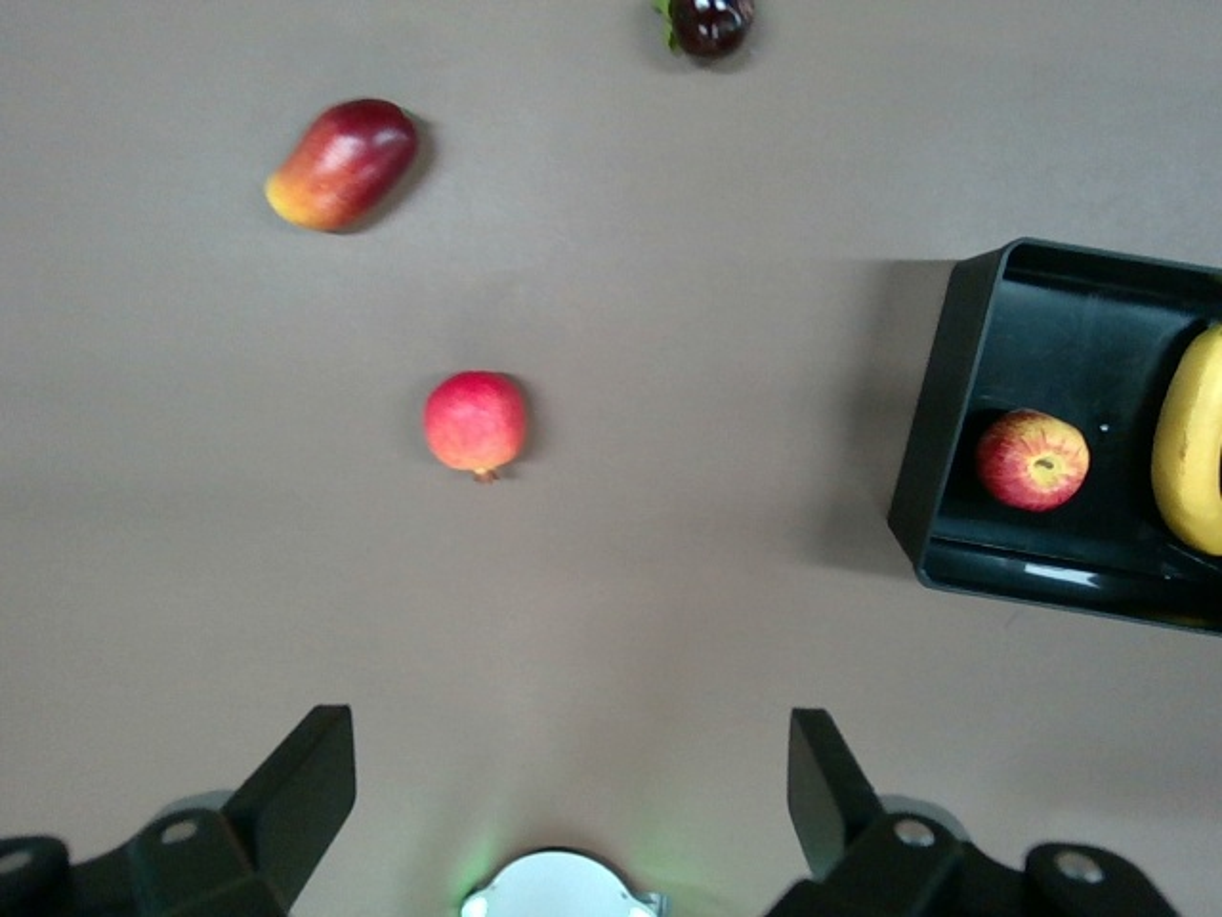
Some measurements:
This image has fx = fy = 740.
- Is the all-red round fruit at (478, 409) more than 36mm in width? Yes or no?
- Yes
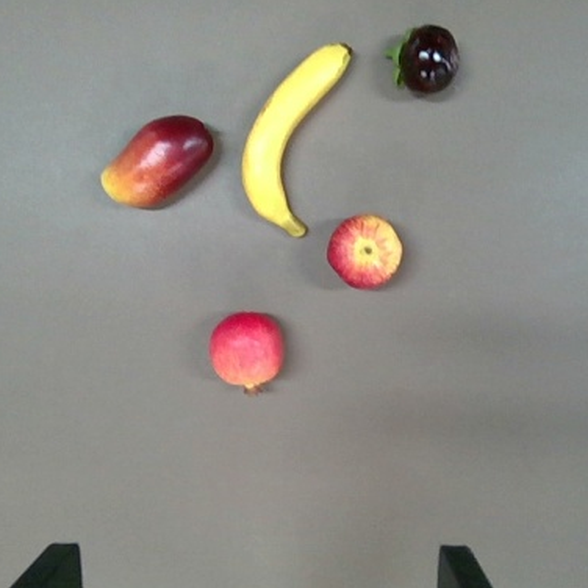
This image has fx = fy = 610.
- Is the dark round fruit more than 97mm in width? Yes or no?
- No
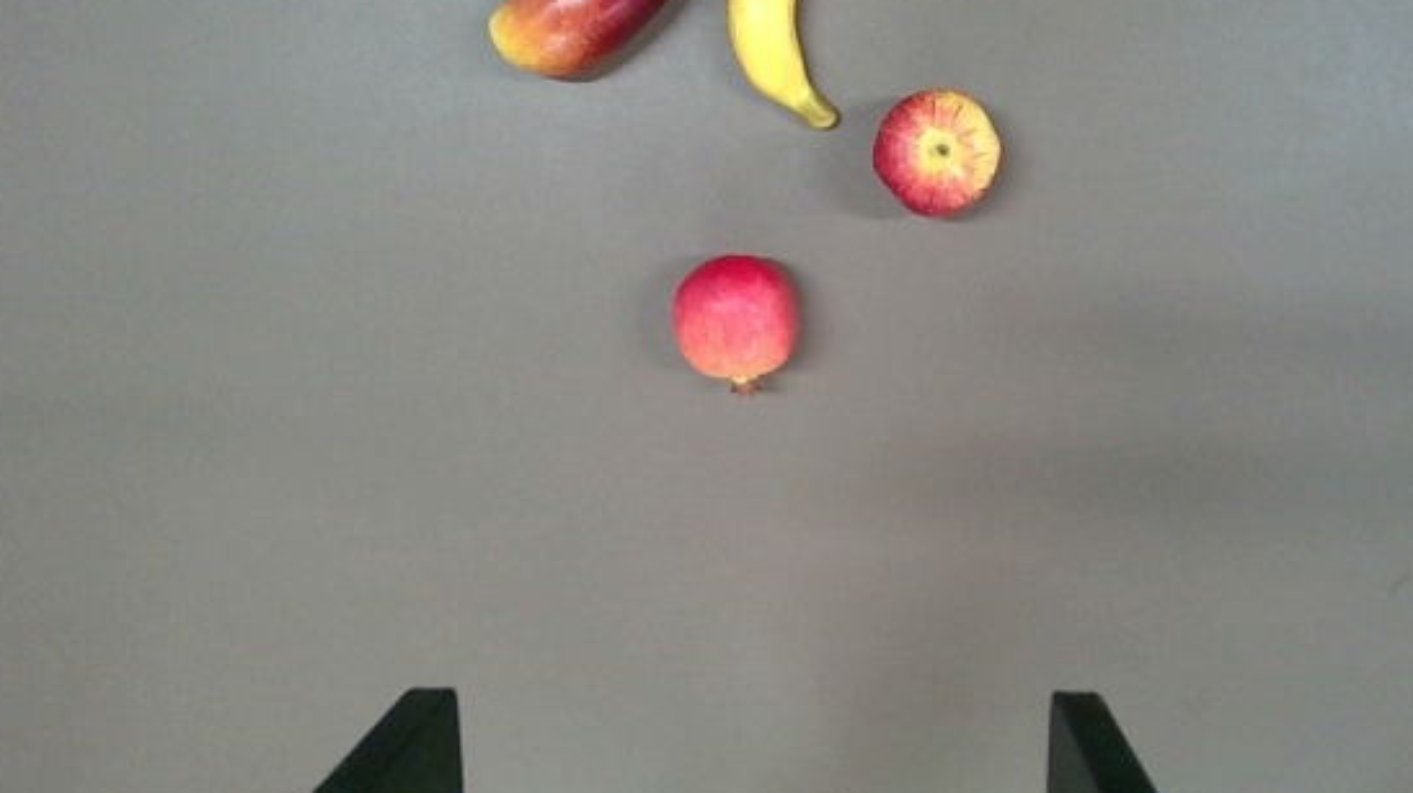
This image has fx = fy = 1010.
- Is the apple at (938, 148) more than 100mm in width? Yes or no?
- No
